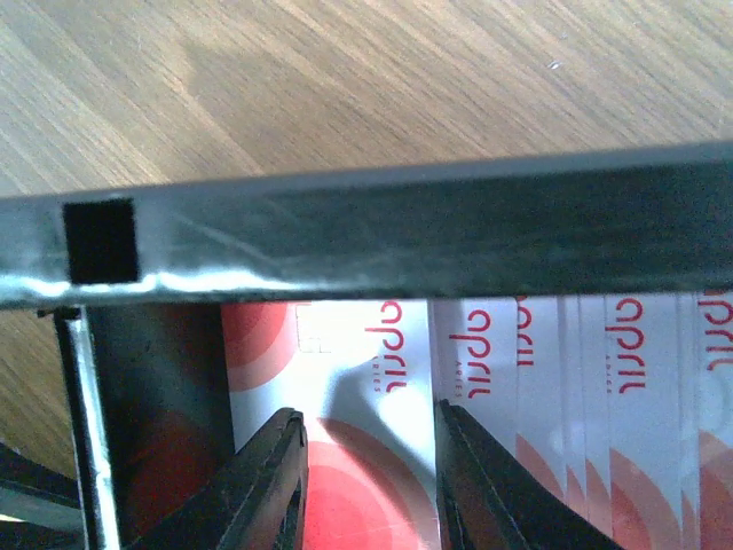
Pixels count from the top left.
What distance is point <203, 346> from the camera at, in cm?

It's roughly 9.9 cm from the lens.

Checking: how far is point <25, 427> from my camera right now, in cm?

Approximately 13.7 cm.

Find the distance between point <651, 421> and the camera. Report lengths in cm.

9.3 cm from the camera.

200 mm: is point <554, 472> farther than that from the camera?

No.

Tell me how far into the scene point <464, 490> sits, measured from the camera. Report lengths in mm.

About 76 mm.

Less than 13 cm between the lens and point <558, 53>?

Yes.

